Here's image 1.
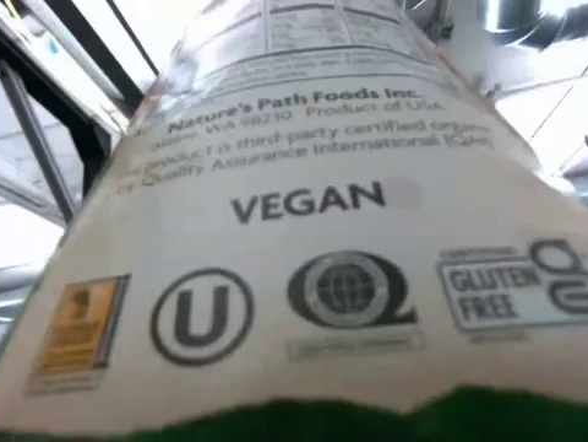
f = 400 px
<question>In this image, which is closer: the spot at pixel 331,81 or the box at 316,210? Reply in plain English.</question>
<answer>Comparing the spot at pixel 331,81 and the box at 316,210, the smaller distance from the camera belongs to the box at 316,210.</answer>
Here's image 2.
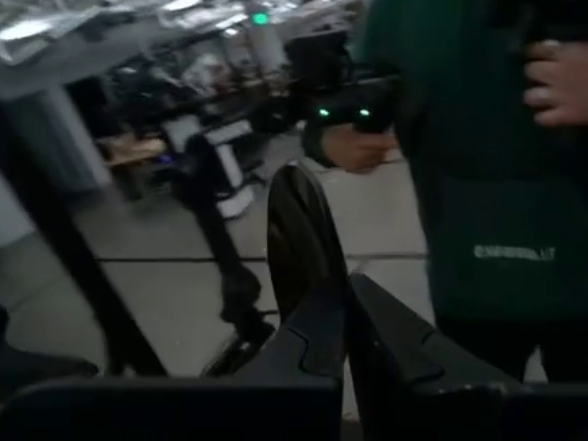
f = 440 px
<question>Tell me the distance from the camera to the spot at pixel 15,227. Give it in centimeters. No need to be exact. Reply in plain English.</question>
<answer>Looking through the camera, the spot at pixel 15,227 is about 557 cm away.</answer>
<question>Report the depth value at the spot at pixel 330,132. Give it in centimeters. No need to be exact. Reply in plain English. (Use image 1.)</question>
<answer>The camera depth at the spot at pixel 330,132 is 8 cm.</answer>
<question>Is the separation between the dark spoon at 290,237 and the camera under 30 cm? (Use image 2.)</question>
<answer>Yep.</answer>
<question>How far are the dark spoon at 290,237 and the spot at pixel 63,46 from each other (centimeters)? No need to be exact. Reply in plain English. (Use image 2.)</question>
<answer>The 3D distance between the dark spoon at 290,237 and the spot at pixel 63,46 comes to 611 cm.</answer>
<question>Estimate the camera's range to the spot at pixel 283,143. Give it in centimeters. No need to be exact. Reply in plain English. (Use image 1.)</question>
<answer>The camera sees the spot at pixel 283,143 at a depth of 8 cm.</answer>
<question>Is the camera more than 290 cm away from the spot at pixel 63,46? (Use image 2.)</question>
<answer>Yep.</answer>
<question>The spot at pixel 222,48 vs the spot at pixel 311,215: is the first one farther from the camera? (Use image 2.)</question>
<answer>Yep.</answer>
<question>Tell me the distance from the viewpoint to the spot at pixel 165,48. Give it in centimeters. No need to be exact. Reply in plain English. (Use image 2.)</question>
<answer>The z-distance from the camera to the spot at pixel 165,48 is 529 cm.</answer>
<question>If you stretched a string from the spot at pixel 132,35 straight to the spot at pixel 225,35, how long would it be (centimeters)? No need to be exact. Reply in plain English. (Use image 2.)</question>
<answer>The 3D distance between the spot at pixel 132,35 and the spot at pixel 225,35 comes to 112 cm.</answer>
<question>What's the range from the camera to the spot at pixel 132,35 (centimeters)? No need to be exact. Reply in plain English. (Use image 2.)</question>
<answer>The distance between the lens and the spot at pixel 132,35 is 525 cm.</answer>
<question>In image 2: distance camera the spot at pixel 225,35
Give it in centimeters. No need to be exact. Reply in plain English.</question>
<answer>The camera sees the spot at pixel 225,35 at a depth of 514 cm.</answer>
